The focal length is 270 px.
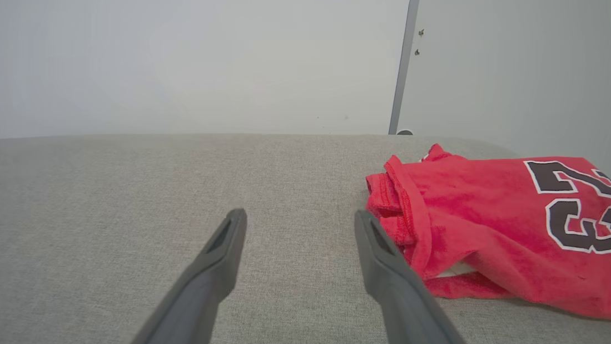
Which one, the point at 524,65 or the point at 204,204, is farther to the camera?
the point at 524,65

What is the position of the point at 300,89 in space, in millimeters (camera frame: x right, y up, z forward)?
(-12, 183, 607)

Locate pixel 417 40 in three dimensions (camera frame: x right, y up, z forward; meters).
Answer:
(0.235, 0.275, 0.573)

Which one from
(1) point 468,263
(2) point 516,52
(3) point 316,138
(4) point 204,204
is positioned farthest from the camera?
(2) point 516,52

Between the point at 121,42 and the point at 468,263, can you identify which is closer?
the point at 468,263

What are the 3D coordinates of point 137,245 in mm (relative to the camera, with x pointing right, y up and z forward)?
(-155, -68, 247)

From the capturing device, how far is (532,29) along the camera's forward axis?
0.538 metres

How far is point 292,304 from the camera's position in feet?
0.683

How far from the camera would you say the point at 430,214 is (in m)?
0.217

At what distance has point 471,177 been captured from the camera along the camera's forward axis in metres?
0.265

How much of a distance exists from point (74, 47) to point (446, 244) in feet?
2.553

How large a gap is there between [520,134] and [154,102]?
87.9 centimetres

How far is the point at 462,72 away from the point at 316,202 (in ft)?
1.688

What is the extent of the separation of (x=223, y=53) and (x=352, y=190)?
436mm

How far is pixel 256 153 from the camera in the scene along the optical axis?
0.382 metres

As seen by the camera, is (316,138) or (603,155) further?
(603,155)

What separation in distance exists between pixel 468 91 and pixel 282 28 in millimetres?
436

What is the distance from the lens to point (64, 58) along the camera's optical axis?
57.7 centimetres

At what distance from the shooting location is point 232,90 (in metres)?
0.612

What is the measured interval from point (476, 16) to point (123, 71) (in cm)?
75.3

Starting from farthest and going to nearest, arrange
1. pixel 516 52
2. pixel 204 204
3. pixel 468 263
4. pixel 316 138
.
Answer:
pixel 516 52 → pixel 316 138 → pixel 204 204 → pixel 468 263

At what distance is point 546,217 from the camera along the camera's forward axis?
0.726 ft

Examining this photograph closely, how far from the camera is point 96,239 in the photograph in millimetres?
253
